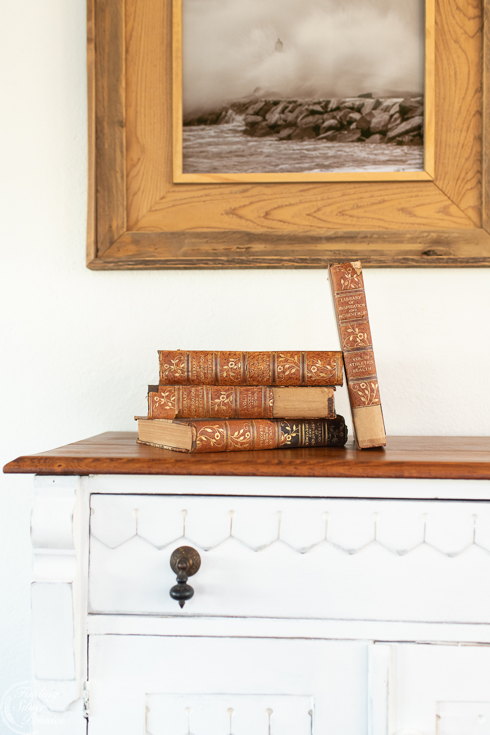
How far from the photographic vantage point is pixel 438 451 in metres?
0.68

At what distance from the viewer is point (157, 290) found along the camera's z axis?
39.2 inches

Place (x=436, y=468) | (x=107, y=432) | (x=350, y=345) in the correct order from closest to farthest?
(x=436, y=468) → (x=350, y=345) → (x=107, y=432)

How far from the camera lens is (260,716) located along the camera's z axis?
579mm

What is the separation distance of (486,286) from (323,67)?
580 mm

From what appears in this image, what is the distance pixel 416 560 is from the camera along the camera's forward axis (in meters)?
0.58

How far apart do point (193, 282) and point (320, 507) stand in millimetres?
588

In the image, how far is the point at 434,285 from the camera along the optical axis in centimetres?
98

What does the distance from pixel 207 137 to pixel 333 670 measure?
0.99 meters

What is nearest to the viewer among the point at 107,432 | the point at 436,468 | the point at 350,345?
the point at 436,468

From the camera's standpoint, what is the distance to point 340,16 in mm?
950

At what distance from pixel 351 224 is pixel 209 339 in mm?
390

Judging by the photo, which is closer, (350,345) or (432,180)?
(350,345)

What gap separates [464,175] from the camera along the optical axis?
37.6 inches

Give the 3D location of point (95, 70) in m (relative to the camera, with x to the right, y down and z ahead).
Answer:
(-0.32, -0.63, 0.96)

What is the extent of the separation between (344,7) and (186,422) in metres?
0.93

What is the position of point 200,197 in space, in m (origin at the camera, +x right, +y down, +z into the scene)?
(-0.10, -0.37, 0.98)

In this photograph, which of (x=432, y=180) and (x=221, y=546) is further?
(x=432, y=180)

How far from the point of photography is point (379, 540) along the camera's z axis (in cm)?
59

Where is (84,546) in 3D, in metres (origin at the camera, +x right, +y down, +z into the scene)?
(-0.21, 0.23, 0.59)

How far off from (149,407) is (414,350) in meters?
0.61

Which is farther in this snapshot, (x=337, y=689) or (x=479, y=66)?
(x=479, y=66)

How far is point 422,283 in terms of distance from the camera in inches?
38.5
